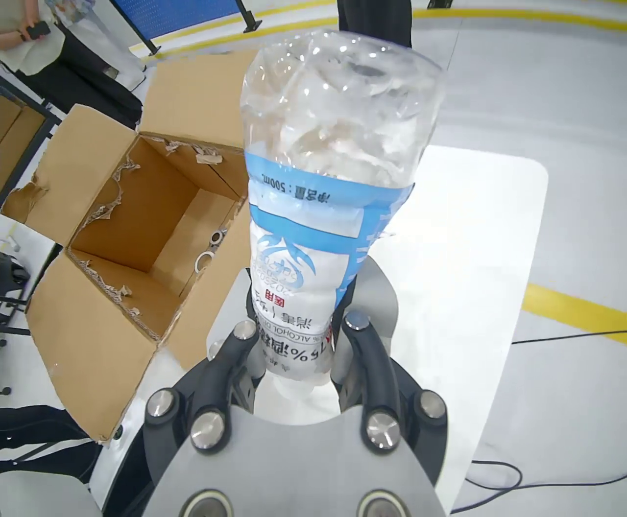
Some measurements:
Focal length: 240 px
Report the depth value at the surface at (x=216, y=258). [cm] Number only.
24.3
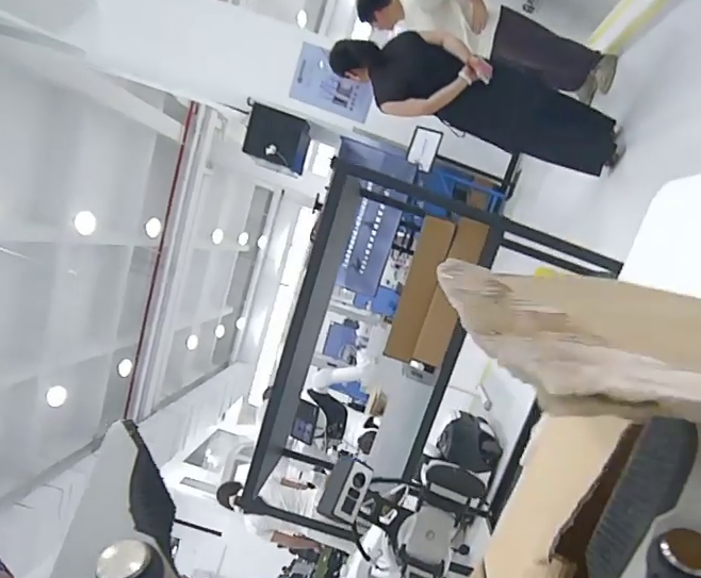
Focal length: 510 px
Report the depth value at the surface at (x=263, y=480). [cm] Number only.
107.8
